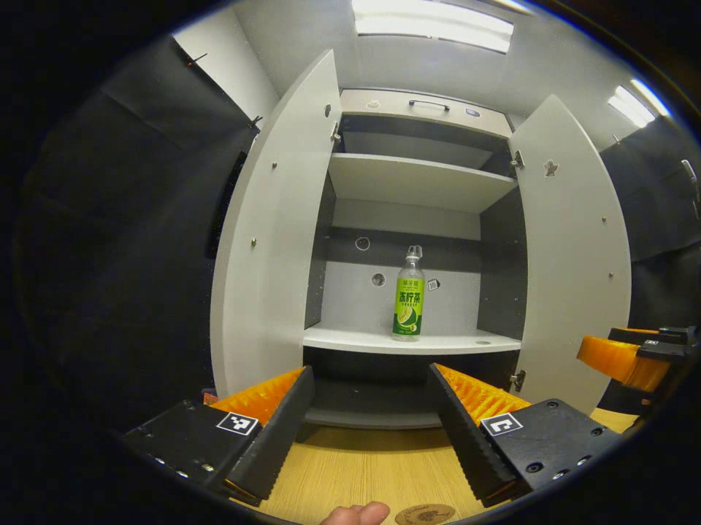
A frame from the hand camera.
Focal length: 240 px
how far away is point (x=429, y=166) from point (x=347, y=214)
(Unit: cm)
Straight line: 30.6 cm.

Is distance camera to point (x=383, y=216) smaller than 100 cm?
Yep.

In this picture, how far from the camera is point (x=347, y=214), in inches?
Approximately 27.7 in.

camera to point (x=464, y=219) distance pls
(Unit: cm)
Approximately 67.6 cm.

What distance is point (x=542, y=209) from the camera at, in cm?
About 35.3 cm from the camera.

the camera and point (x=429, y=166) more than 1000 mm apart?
Nope.

